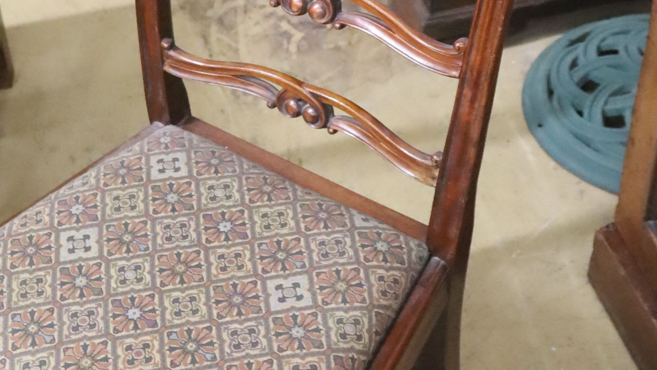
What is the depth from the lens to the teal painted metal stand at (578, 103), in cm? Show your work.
Edges: (641, 13), (609, 192)
Real span across the view ≈ 31.5 cm
Apparent span = √((641 - 609)² + (192 - 13)²) = 182 px
Focal length ≈ 1110 px
Depth = focal length · real span / apparent span = 1110 · 31.5 / 182 = 192.1 cm
